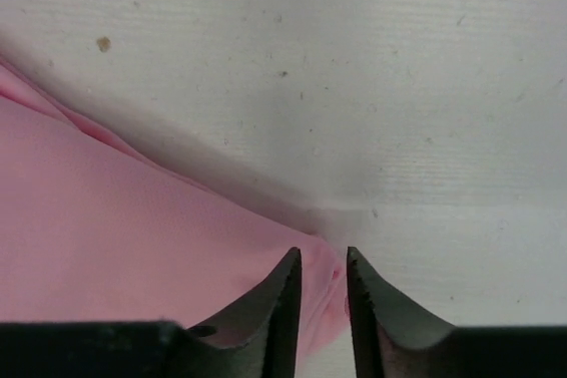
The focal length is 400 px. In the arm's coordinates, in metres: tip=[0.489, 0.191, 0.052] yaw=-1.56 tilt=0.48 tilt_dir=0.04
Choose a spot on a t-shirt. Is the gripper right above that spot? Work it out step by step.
T-shirt: at (120, 234)
Where the gripper would land: (326, 210)
Gap right in the image ≈ -0.089 m
Gap up in the image ≈ -0.006 m
Image right, in the arm's axes = (cos(yaw), sin(yaw)) = (cos(-1.56), sin(-1.56)) = (0.011, -1.000)
Image up, in the arm's axes = (-sin(yaw), cos(yaw)) = (1.000, 0.011)
Move = gap right × image right + gap up × image up = -0.089 × (0.011, -1.000) + (-0.006) × (1.000, 0.011) = (-0.007, 0.089) m
New position = tip + move = (0.489, 0.191) + (-0.007, 0.089) = (0.482, 0.280) m
Distance to move = √((-0.007)² + 0.089²) = 0.089 m
Lined up (within 0.02 m)? 0.089 ≥ 0.02, so no
